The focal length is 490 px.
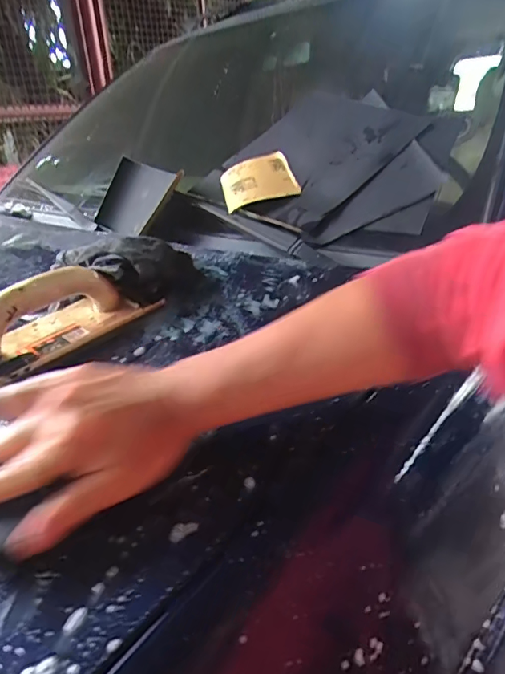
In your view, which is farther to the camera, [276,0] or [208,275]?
[276,0]

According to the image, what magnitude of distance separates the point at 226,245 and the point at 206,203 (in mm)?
105

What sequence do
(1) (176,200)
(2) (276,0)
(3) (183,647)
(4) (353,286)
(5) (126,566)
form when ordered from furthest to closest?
(2) (276,0)
(1) (176,200)
(4) (353,286)
(5) (126,566)
(3) (183,647)

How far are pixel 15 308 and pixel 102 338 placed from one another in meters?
0.087

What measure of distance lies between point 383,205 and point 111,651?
0.656m

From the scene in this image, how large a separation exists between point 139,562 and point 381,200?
0.609m

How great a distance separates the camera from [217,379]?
0.332 m

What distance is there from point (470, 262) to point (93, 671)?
1.046 ft

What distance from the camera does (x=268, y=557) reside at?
12.13 inches

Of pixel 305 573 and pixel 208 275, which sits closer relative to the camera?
pixel 305 573

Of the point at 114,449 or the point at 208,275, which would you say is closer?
the point at 114,449

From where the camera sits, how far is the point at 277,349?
334mm

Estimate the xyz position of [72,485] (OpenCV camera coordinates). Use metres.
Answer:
(-0.114, 0.093, 0.308)

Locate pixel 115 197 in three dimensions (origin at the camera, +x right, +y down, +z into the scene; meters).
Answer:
(-0.291, -0.294, 1.031)

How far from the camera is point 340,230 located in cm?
74.2

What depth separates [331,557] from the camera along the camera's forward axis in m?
0.325

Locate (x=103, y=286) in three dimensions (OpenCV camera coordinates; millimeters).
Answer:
(-159, -53, 520)

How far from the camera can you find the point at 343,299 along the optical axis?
1.106ft

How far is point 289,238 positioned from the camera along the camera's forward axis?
27.47 inches

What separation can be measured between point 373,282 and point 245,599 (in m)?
0.218

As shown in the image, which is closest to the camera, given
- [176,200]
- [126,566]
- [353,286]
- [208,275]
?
[126,566]

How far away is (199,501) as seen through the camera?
1.099ft

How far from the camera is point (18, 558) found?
11.63 inches
